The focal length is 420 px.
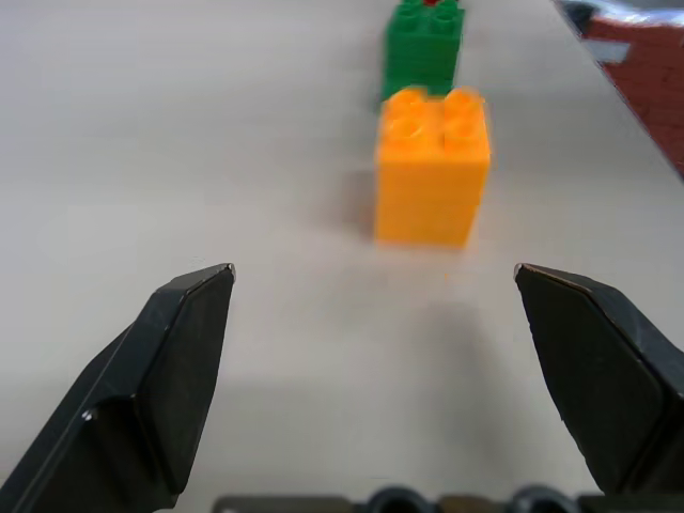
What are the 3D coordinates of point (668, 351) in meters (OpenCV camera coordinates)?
(0.050, 0.014, 0.064)

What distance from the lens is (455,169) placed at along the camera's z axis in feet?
0.388

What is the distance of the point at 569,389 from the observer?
0.259 ft

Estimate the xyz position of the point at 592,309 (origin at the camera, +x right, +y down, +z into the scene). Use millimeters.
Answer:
(44, 9, 73)

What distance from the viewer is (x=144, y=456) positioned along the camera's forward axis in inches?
2.51

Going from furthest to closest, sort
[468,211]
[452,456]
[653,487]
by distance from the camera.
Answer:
[468,211] → [452,456] → [653,487]

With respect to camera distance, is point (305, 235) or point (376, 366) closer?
point (376, 366)

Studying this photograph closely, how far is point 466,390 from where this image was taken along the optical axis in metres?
0.103

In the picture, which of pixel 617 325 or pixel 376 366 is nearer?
pixel 617 325

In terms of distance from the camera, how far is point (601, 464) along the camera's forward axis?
7.0cm

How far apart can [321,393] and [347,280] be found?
0.126ft

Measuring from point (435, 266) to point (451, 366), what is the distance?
0.117 ft

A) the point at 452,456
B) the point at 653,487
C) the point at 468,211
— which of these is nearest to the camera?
the point at 653,487

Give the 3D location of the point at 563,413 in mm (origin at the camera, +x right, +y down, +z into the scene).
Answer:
(43, 30, 80)

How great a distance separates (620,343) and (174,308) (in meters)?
0.073

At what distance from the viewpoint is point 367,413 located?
103 mm

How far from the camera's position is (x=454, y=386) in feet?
0.341

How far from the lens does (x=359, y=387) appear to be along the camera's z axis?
107 mm

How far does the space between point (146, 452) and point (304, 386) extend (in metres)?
0.047

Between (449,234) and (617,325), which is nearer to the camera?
(617,325)

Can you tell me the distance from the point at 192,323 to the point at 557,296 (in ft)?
0.232

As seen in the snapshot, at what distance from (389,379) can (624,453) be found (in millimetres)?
54

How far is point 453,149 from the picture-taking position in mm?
119
